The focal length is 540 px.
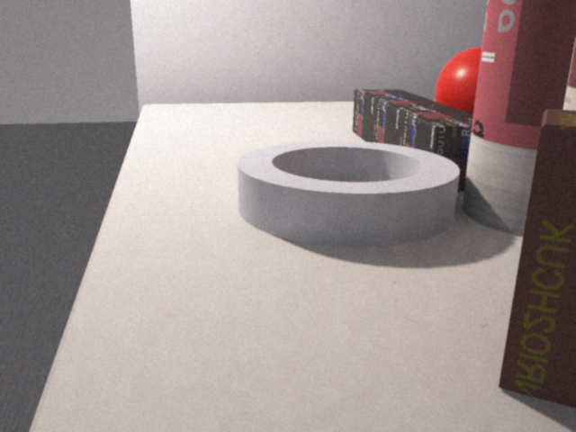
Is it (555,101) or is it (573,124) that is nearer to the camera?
(573,124)

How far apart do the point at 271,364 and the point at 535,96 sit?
0.161 m

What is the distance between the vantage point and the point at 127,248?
0.227 metres

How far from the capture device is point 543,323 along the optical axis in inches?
5.14

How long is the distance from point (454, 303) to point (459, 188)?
14.1 cm

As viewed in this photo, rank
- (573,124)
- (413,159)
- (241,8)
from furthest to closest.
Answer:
1. (241,8)
2. (413,159)
3. (573,124)

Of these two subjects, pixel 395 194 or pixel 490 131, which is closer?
pixel 395 194

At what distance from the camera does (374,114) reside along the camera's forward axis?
417mm

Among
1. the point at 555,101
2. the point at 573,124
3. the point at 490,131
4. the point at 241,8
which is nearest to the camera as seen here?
the point at 573,124

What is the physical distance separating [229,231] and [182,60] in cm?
52.6

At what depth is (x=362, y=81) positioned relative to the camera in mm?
773

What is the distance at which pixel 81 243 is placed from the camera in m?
1.996

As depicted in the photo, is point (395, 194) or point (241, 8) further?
point (241, 8)

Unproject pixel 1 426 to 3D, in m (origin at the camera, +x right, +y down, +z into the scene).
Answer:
(-0.572, 0.419, 1.082)

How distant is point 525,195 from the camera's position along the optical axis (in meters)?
0.240

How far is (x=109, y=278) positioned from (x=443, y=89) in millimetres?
336

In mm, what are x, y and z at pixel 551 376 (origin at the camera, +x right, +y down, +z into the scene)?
(65, 40, 134)

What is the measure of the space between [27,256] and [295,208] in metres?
1.887

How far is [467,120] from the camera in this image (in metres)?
0.321

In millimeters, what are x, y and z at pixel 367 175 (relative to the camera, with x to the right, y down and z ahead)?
(46, -23, 313)

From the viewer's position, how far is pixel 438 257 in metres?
0.222

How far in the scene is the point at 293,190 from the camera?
0.756ft

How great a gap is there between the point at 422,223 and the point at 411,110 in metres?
0.143
